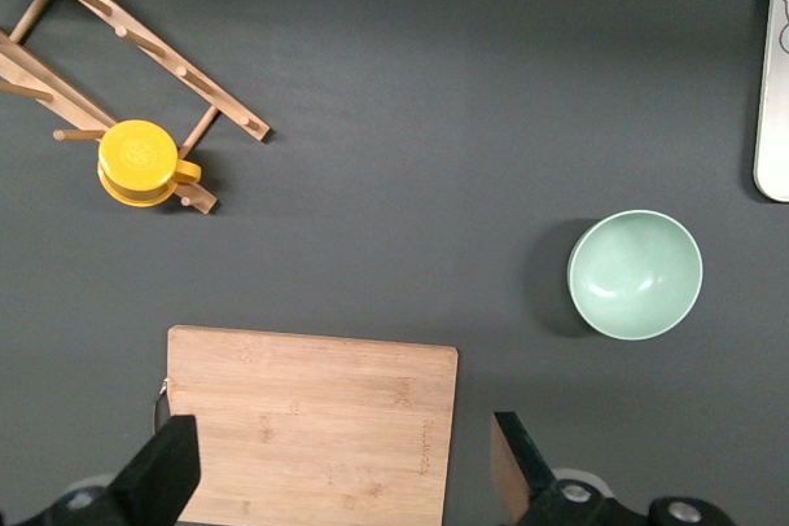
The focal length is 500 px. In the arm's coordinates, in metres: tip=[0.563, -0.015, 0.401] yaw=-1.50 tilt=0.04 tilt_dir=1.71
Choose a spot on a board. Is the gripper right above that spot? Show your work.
Board: pixel (312, 432)
Spot straight below the gripper: (384, 277)
Offset right in the picture ≈ -0.086 m
Offset up in the picture ≈ -0.179 m
Picture right, in the arm's axes = (cos(yaw), sin(yaw)) = (cos(-1.50), sin(-1.50)) = (0.071, -0.997)
Picture up, in the arm's axes = (-sin(yaw), cos(yaw)) = (0.997, 0.071)
Move = offset right × picture right + offset up × picture up = -0.086 × (0.071, -0.997) + (-0.179) × (0.997, 0.071) = (-0.185, 0.073) m
New position = tip + move = (0.563, -0.015) + (-0.185, 0.073) = (0.378, 0.058) m
Distance to move = √((-0.185)² + 0.073²) = 0.199 m
Lined up (within 0.02 m)? 0.199 ≥ 0.02, so no
